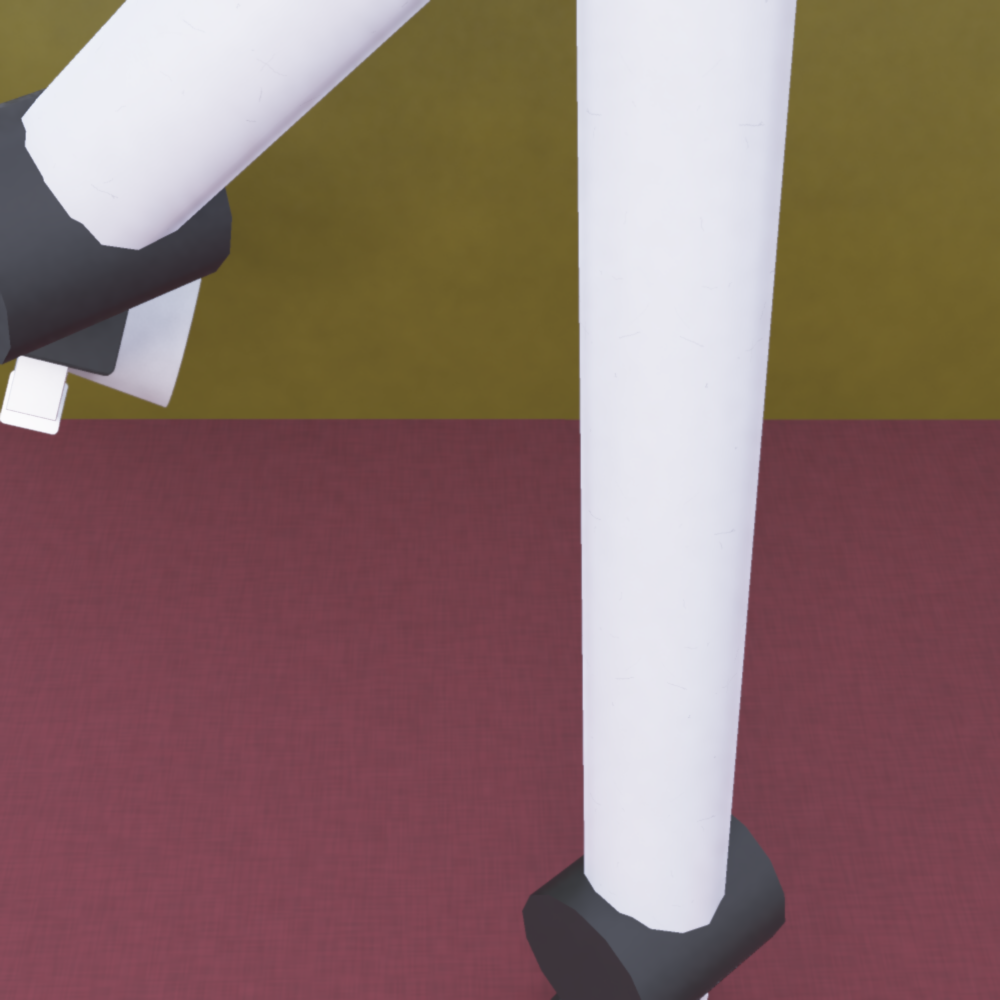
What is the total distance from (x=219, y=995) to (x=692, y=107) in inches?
18.66

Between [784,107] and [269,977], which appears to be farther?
[269,977]

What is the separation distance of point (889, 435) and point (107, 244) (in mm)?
641

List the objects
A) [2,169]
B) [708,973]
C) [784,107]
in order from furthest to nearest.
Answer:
[708,973]
[2,169]
[784,107]

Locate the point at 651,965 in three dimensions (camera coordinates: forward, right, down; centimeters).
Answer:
(50.7, 4.9, 15.0)

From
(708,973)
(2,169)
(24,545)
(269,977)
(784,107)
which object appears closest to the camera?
(784,107)

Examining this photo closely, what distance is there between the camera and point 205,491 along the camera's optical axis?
0.898m

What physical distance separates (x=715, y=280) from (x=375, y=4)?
3.84 inches

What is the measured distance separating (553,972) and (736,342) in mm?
270

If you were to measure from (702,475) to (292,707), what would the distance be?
0.432 meters

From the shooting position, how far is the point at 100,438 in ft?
3.048

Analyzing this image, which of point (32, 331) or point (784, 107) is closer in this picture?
point (784, 107)

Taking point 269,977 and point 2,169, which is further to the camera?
point 269,977

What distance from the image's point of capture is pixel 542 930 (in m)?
0.540

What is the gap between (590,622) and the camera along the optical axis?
44.7 cm

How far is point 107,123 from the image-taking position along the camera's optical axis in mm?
376

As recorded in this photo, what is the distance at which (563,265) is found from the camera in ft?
2.874

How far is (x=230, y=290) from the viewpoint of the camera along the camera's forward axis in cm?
88.1

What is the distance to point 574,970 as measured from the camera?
535 mm

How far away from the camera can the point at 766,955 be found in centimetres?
68.9

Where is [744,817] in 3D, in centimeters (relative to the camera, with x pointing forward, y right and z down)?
(74.2, 11.5, 15.0)

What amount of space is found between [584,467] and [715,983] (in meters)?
0.214

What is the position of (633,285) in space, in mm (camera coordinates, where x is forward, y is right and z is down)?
(364, 31, -50)
